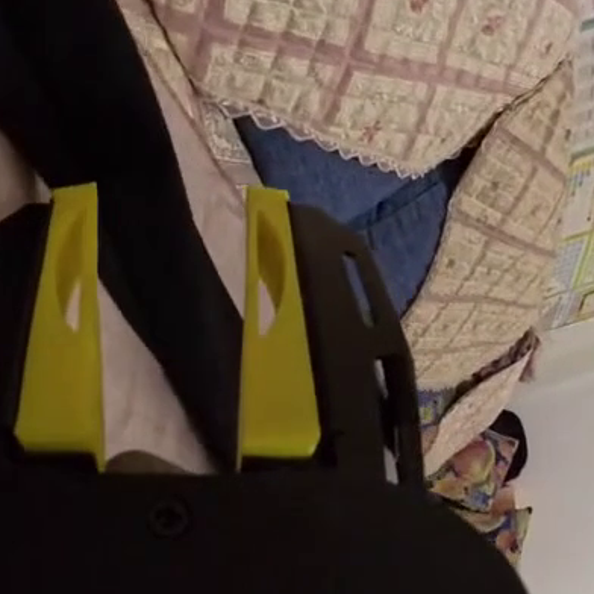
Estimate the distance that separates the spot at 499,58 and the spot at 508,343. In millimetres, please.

I get 1513 mm.

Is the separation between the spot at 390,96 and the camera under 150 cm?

Yes

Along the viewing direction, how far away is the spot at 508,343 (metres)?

1.972 m from the camera.

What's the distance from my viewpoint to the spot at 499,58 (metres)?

It's 0.746 m away.

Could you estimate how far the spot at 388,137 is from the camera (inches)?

The depth is 29.5 in.

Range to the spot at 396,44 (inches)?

Depth: 23.7 in.

